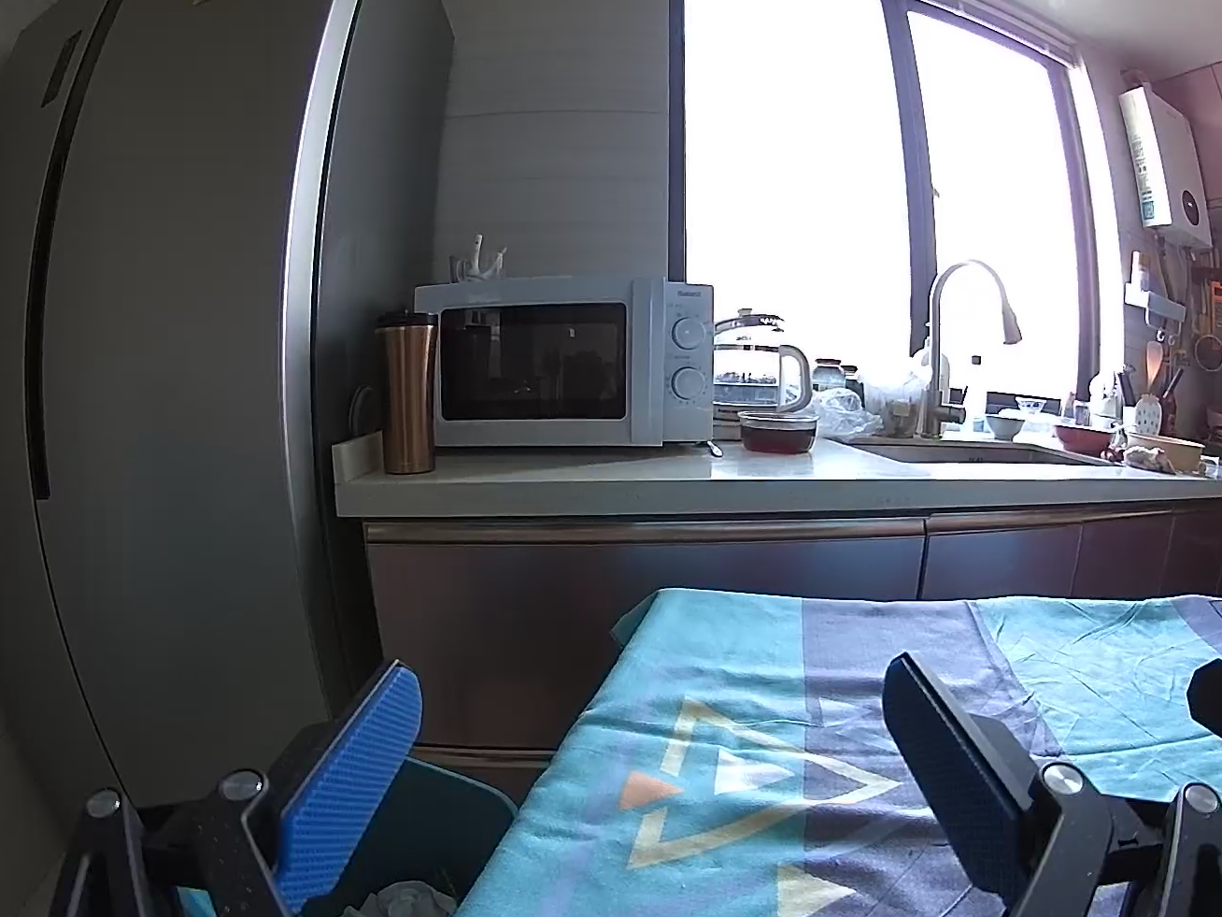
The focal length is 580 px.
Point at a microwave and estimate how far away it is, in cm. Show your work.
Location: (540, 358)
Endpoints: (563, 278), (565, 446)
Span in the image = sqrt((565 - 563)^2 + (446 - 278)^2) = 168 px
True span ≈ 24.1 cm
Depth = focal length * true span / span in the image = 580 * 24.1 / 168 = 83.2 cm
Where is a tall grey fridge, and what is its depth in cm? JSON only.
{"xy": [197, 202], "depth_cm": 43.1}
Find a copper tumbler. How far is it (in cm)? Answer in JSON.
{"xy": [410, 337], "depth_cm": 63.6}
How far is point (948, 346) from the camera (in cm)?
124.4
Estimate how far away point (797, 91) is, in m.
1.195
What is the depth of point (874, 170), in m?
1.257
